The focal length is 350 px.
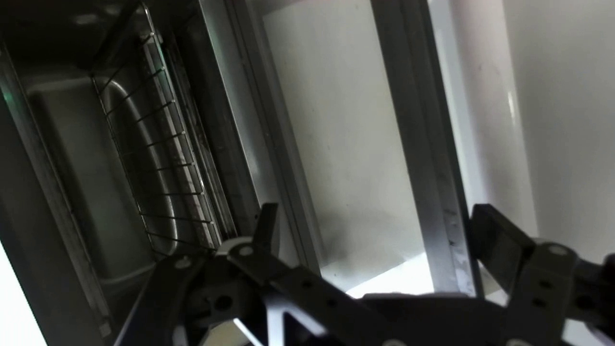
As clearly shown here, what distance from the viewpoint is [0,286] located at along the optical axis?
22.1cm

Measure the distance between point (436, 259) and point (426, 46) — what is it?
0.098m

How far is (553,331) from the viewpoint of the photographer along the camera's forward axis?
2.91 inches

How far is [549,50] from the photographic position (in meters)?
0.169

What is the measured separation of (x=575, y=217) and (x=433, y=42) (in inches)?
4.78

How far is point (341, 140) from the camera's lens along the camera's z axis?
27.2 centimetres

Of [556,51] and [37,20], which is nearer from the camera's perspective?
[556,51]

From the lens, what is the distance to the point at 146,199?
45.0 centimetres

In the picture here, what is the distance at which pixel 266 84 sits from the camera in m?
0.283

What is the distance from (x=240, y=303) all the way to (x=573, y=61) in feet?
0.591

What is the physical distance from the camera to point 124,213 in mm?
445

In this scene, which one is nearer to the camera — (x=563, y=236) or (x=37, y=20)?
(x=563, y=236)

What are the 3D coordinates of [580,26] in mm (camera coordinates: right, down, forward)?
(121, -67, 158)

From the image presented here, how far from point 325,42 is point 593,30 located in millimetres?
156

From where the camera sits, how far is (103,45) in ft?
1.099

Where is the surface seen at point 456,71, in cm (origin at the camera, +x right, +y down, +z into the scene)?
(6.7, -4.8, 16.1)

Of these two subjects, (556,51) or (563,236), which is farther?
(563,236)

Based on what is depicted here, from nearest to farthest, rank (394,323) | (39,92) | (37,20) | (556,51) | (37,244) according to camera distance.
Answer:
1. (394,323)
2. (556,51)
3. (37,244)
4. (37,20)
5. (39,92)

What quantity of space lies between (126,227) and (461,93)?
42.4cm

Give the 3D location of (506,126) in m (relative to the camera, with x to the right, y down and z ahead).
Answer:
(0.089, -0.022, 0.160)

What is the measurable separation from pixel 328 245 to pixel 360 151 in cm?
9.3

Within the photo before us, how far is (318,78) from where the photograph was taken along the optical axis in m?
0.271

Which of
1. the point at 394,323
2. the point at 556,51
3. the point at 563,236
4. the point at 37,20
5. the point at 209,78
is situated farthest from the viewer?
the point at 209,78
